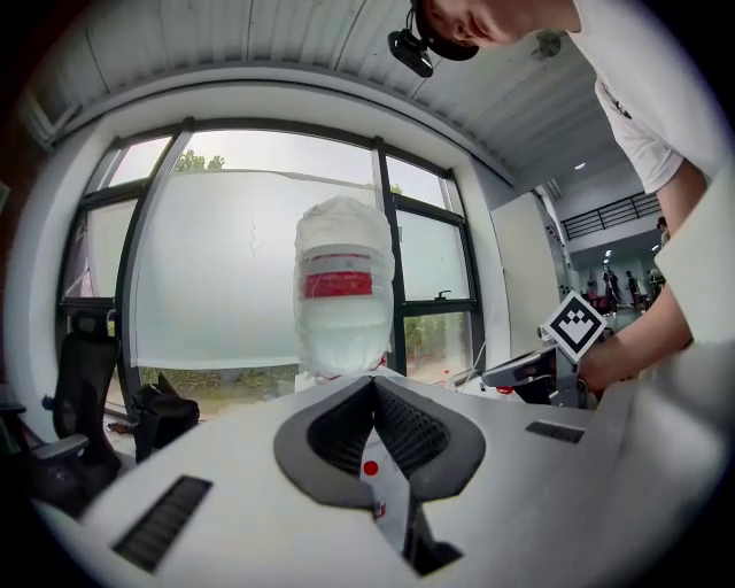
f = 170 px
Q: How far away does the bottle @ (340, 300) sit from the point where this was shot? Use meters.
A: roughly 0.363 m
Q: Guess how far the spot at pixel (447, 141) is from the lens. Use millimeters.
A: roughly 1247 mm
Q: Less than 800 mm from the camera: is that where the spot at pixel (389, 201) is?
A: no
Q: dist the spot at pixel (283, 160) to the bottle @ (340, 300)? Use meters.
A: roughly 1.241 m
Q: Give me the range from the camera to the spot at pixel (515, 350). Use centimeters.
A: roughly 108.4 cm
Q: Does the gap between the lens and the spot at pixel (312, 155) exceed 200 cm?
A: no
